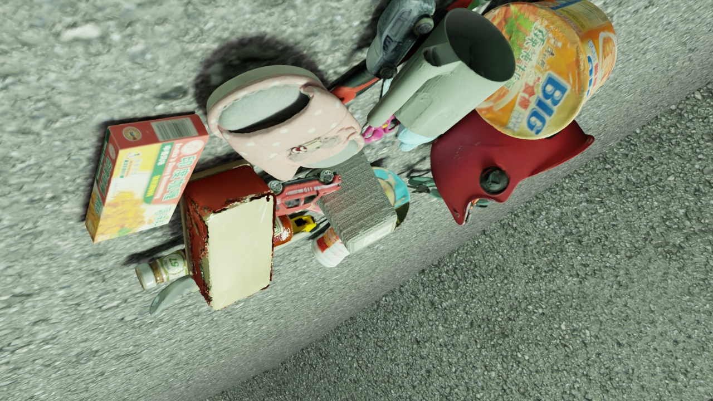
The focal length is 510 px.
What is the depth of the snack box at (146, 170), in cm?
46.4
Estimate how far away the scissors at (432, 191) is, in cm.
94.1
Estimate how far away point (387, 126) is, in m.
0.62
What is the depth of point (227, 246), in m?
0.54
